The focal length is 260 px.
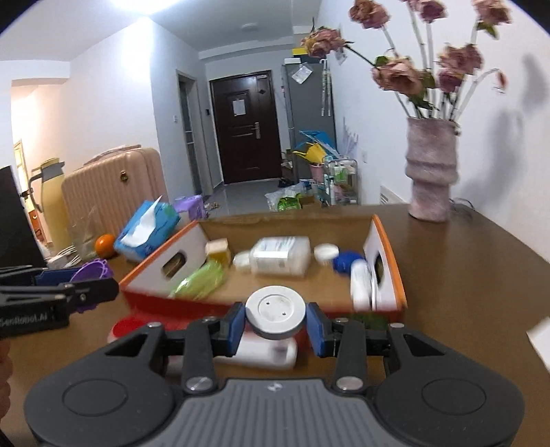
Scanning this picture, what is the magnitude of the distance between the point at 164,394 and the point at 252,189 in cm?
434.0

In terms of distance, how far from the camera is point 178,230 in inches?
22.26

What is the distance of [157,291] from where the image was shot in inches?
13.28

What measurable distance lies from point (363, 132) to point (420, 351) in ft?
6.420

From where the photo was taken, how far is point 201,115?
3778 millimetres

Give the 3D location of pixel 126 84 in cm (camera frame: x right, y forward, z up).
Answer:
(-171.9, 210.2, 188.6)

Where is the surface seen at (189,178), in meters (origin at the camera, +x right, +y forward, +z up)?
(-1.236, 3.399, 0.997)

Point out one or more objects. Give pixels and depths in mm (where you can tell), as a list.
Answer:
- black bag [15,220]
- small yellow jar [218,251]: 431 mm
- red-and-white lint brush [265,351]: 238 mm
- blue cap [345,262]: 376 mm
- white bottle [280,256]: 371 mm
- white round lid [276,313]: 141 mm

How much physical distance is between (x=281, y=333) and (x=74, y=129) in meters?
3.729

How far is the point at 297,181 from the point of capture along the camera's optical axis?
3218 mm

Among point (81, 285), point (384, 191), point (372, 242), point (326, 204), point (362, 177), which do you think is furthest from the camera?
point (326, 204)

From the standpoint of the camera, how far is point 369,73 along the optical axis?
1.267 m

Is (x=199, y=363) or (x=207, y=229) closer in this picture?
(x=199, y=363)

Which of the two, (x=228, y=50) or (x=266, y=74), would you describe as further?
(x=266, y=74)

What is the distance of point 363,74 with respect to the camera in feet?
4.520

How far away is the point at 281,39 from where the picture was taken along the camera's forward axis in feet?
11.098

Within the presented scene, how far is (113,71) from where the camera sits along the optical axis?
2008 mm

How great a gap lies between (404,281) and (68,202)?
823mm
